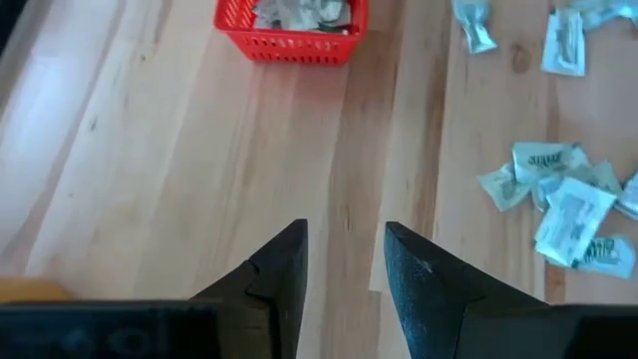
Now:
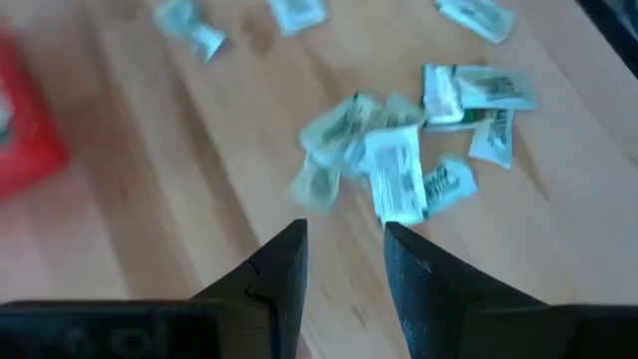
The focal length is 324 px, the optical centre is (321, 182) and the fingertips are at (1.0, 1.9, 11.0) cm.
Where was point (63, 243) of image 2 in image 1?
[308, 115]
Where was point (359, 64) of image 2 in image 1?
[589, 122]
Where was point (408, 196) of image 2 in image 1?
[569, 242]
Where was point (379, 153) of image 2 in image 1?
[568, 196]
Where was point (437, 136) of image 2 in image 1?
[622, 216]
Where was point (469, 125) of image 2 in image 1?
out of view
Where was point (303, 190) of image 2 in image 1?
[490, 184]
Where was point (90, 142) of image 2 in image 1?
[362, 58]
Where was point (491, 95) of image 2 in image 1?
out of view
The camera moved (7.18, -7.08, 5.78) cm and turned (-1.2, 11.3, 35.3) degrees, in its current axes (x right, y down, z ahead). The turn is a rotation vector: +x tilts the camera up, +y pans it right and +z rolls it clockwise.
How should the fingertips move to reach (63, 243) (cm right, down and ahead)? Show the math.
In image 1: (308, 115)
Lens distortion: small
Corrected for the turn = (308, 115) rotated by (1.2, -11.3, -35.3) degrees = (206, 146)
Shift in x = 206 - 63 = 143 px
Pixels from centre = 206 - 321 = -115 px
Depth = (focal length · move right - pixels from centre · move ahead) / shift = (324 · 7.18 - (-115) · 5.78) / 143 = (2326.32 - (-664.7)) / 143 = 2991.02 / 143 = 20.9 cm
Right of the camera ≈ -16.9 cm
Down from the camera ≈ 4.0 cm
From the fingertips = (right, down, depth) - fingertips = (-16.9, 4.0, 20.9) - (1.0, 1.9, 11.0) = (-17.9, 2.1, 9.9) cm
Would the fingertips close on that exact spot? no
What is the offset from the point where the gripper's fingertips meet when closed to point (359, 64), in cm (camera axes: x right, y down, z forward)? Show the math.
In image 1: (589, 122)
Lens distortion: small
Corrected for the turn = (589, 122) rotated by (1.2, -11.3, -35.3) degrees = (427, 11)
Shift in x = 427 - 359 = 68 px
Pixels from centre = 427 - 321 = 106 px
Depth = (focal length · move right - pixels from centre · move ahead) / shift = (324 · 7.18 - 106 · 5.78) / 68 = (2326.32 - 612.68) / 68 = 1713.64 / 68 = 25.2 cm
Right of the camera = (x - centre x) · depth / focal length = (359 - 321) · 25.2 / 324 = 3.0 cm
Down from the camera = (y - centre y) · depth / focal length = (64 - 182) · 25.2 / 324 = -9.2 cm
From the fingertips = (right, down, depth) - fingertips = (3.0, -9.2, 25.2) - (1.0, 1.9, 11.0) = (2.0, -11.1, 14.2) cm
Would the fingertips close on that exact spot? no
